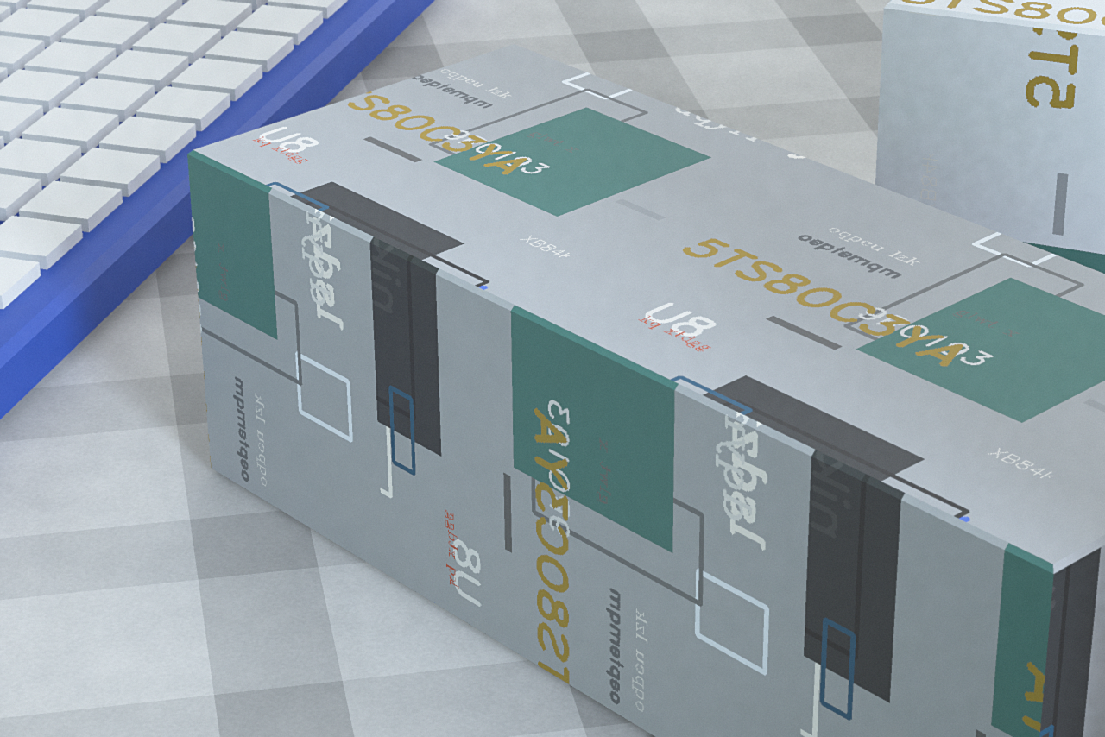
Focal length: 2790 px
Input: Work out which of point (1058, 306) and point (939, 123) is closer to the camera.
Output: Point (1058, 306).
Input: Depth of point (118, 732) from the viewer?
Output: Roughly 0.446 m.
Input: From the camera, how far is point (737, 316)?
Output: Roughly 0.430 m.
